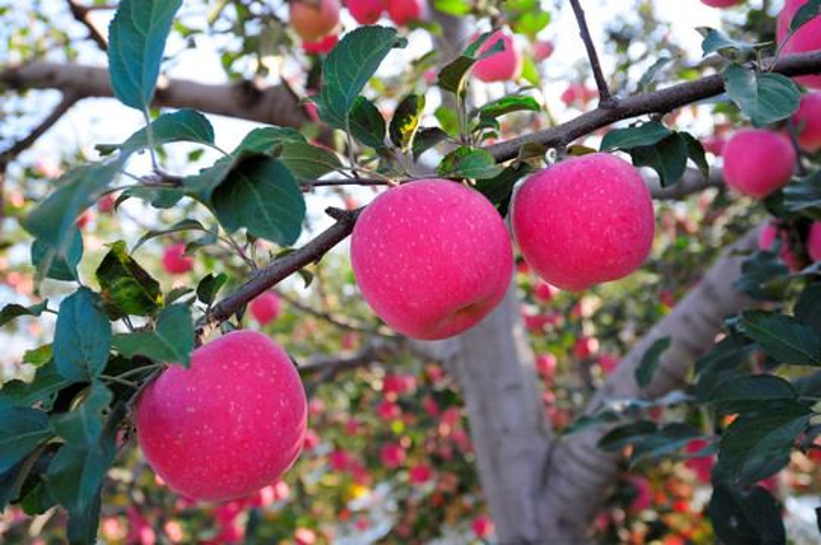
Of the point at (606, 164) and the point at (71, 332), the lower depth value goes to the point at (71, 332).
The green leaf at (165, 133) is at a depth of 16.5 inches.
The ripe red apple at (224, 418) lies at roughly 17.2 inches from the camera.
